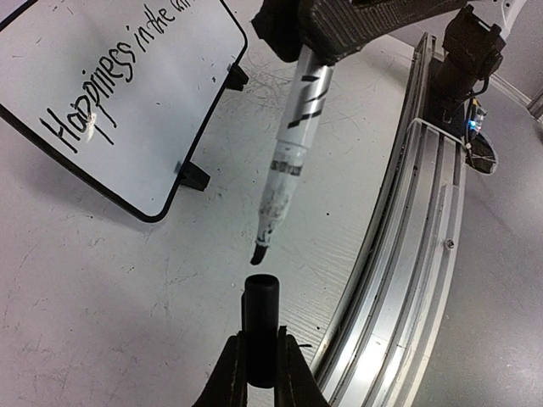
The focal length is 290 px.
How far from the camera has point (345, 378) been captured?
208 millimetres

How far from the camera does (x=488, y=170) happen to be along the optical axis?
326 mm

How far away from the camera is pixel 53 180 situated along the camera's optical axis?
0.278m

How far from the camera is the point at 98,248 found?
0.250 meters

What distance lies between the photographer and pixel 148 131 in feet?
0.779

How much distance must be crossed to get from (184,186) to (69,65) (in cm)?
16.3

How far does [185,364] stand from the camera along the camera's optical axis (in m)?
0.211

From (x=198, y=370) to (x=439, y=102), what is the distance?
0.473m

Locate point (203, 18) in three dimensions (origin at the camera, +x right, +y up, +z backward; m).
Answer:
(-0.074, 0.217, -0.297)

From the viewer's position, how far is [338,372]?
20.9 centimetres

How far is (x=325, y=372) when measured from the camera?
0.695 ft

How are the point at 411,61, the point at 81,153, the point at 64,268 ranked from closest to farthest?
the point at 81,153
the point at 64,268
the point at 411,61

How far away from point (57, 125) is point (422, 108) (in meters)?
0.441

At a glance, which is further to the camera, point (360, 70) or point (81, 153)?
point (360, 70)

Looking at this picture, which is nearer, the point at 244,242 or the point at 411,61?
the point at 244,242

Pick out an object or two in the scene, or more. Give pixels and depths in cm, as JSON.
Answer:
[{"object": "whiteboard", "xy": [175, 102], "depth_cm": 26.4}, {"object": "white marker", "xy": [294, 136], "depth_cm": 7.3}]

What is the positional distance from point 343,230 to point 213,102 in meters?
0.199

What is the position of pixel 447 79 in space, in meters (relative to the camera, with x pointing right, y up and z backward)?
(0.280, 0.182, -0.355)
